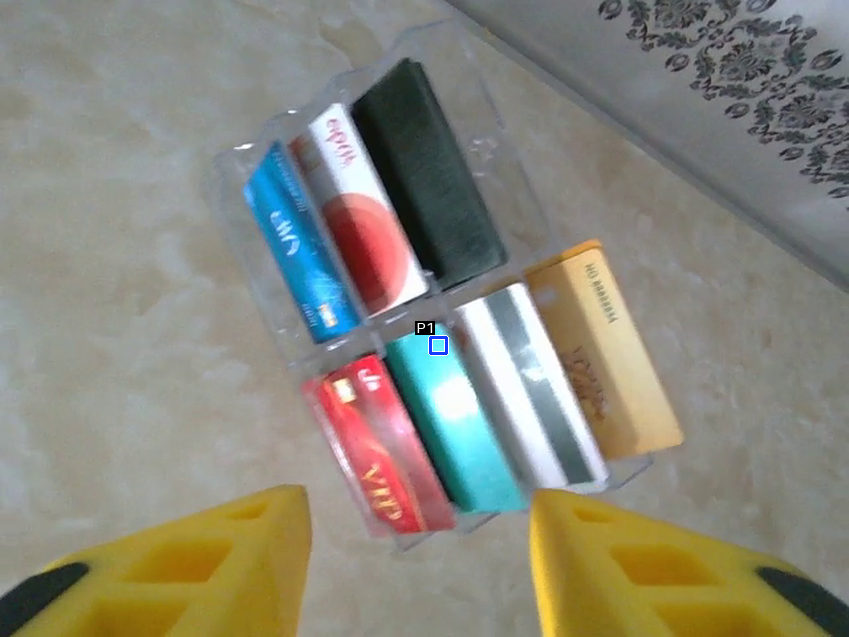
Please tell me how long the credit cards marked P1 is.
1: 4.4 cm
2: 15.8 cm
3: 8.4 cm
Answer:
3
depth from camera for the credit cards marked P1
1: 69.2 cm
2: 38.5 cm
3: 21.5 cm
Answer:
3
